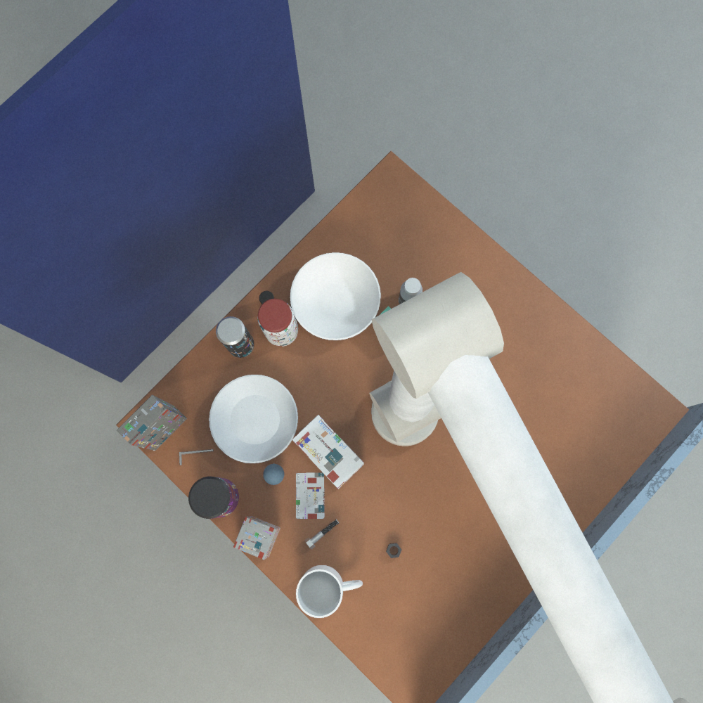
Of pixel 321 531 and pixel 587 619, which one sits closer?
pixel 587 619

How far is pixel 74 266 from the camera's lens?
4.952 feet

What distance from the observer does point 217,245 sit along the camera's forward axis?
2006 millimetres

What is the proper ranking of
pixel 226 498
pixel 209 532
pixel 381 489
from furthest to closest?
pixel 209 532, pixel 381 489, pixel 226 498

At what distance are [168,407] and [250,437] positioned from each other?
7.07 inches

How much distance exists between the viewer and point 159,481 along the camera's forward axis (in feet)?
6.990

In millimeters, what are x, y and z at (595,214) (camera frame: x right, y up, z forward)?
(731, 411, 2270)

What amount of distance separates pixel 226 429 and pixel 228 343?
19.2 cm

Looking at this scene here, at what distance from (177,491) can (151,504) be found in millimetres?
80

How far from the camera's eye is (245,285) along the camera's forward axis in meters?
2.238

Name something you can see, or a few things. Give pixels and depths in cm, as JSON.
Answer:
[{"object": "mug", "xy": [322, 590], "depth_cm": 140.5}, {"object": "bowl", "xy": [335, 296], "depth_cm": 151.3}]

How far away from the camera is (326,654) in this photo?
6.686 ft

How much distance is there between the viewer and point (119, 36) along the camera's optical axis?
44.47 inches

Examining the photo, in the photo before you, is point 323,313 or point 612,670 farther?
point 323,313

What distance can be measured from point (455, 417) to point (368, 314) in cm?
71.5

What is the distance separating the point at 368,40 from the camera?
2388mm

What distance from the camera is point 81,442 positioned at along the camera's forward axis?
215.3cm

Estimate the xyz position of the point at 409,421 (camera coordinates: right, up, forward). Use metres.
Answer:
(0.098, -0.118, 1.272)
